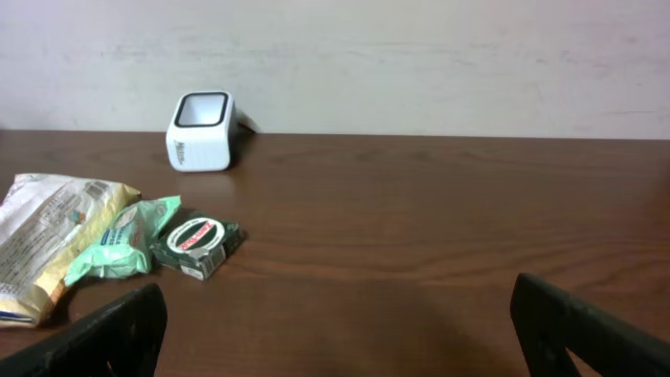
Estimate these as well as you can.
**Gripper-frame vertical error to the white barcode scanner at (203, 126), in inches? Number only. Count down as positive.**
2

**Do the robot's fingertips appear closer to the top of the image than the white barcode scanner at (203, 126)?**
no

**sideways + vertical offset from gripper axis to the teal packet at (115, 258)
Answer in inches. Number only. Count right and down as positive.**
(-8, 4)

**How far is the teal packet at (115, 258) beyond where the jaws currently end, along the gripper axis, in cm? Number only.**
18

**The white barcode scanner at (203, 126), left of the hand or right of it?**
left

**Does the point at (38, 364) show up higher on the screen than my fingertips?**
no

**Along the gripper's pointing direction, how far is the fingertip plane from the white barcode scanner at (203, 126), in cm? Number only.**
40

